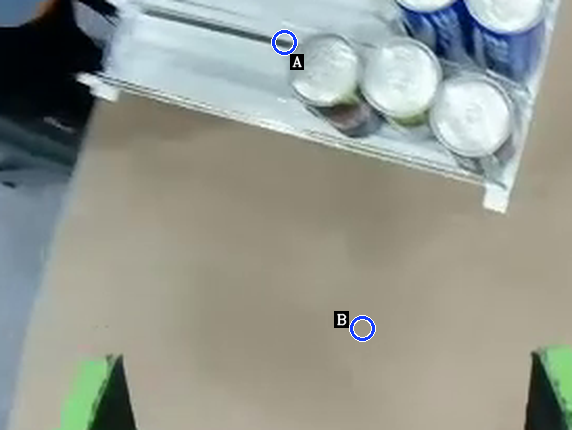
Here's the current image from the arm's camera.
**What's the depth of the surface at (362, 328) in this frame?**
60.0cm.

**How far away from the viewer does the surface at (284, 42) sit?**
62.7cm.

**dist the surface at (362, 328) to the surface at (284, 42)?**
24.8cm.

